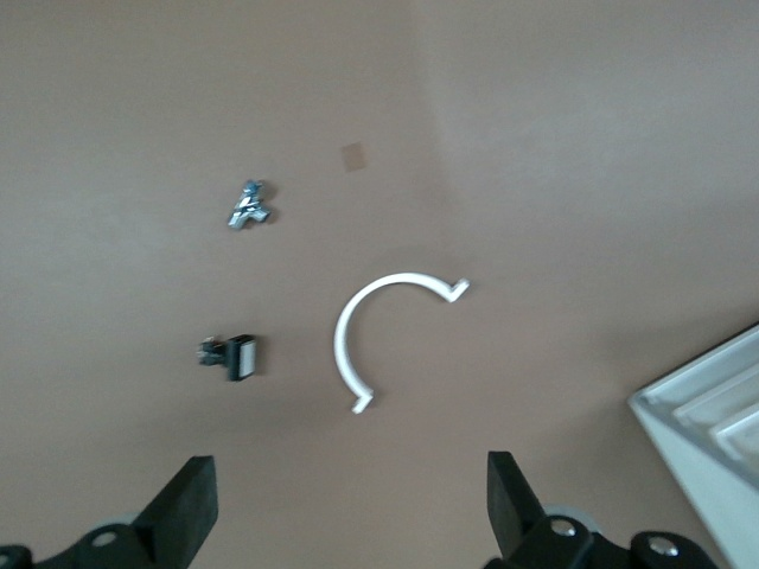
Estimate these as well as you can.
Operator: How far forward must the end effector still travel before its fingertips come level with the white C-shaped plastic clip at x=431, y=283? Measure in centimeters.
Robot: That'd be 36.6 centimeters.
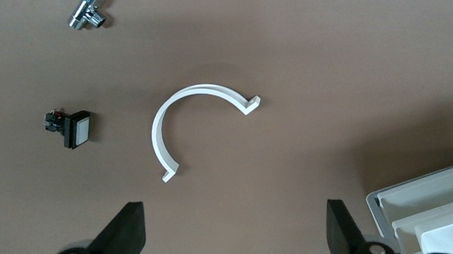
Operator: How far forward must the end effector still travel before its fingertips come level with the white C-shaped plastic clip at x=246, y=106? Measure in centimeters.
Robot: That'd be 27.9 centimeters.
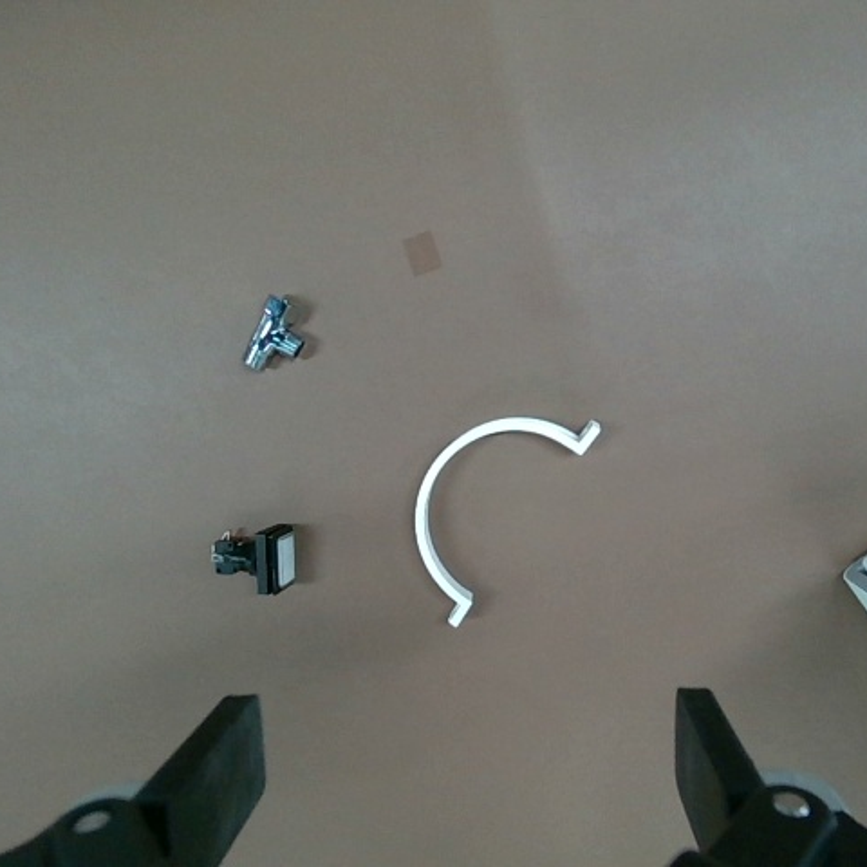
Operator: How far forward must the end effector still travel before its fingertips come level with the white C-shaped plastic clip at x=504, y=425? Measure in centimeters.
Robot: That'd be 39.6 centimeters.
